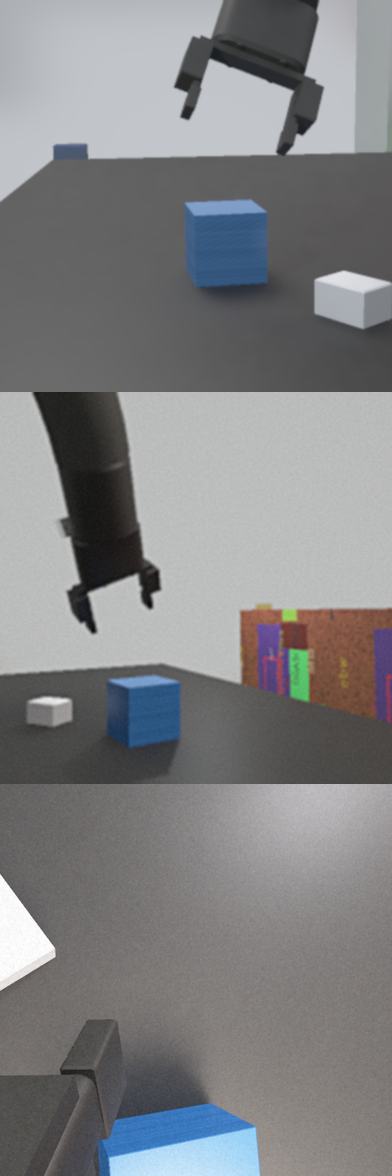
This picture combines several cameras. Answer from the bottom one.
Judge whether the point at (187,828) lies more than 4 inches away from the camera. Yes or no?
yes
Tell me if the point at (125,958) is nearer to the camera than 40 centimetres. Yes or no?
yes
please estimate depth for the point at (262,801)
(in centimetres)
It's about 25.6 centimetres away.
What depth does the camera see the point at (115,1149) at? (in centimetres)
It's about 16.4 centimetres away.
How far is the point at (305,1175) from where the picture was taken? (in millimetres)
The depth is 240 millimetres.
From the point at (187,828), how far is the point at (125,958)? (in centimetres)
Straight line: 8.1 centimetres.
